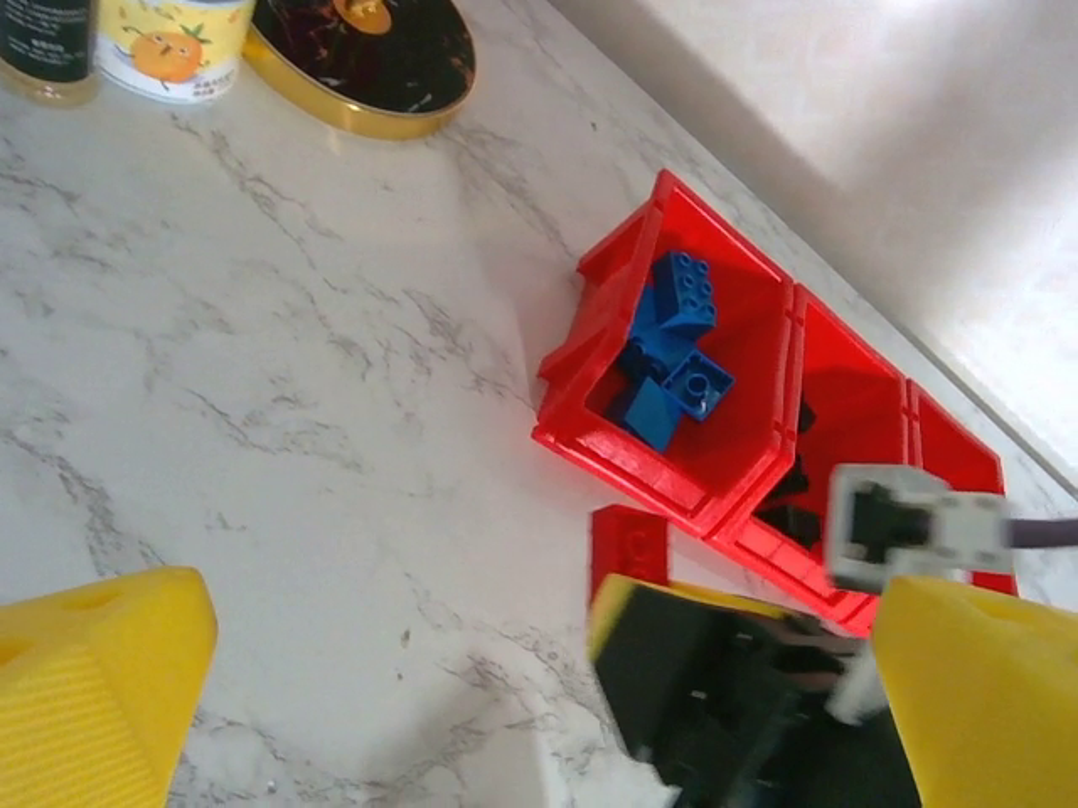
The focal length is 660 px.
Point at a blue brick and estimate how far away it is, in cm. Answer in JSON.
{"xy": [698, 382], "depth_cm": 39.7}
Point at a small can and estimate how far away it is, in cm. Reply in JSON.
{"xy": [170, 51], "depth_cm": 29.7}
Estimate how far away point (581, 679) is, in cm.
33.3
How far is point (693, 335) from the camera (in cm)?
42.0
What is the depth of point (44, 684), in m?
0.065
